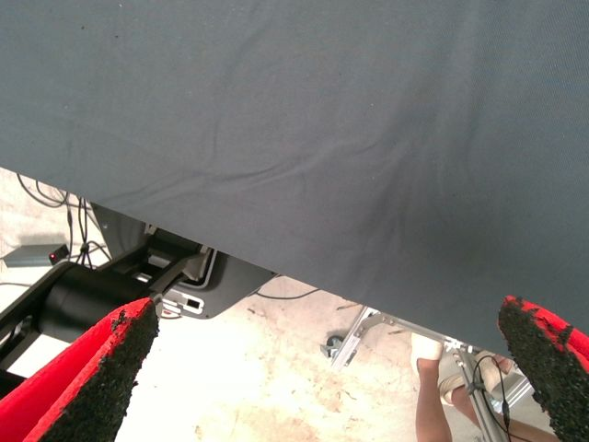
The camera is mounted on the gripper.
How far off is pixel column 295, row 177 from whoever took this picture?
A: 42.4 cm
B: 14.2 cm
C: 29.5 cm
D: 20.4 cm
C
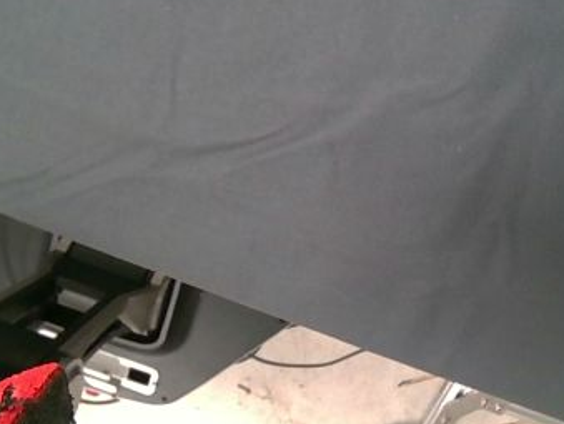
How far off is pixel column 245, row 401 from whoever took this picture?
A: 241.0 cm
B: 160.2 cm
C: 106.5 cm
B
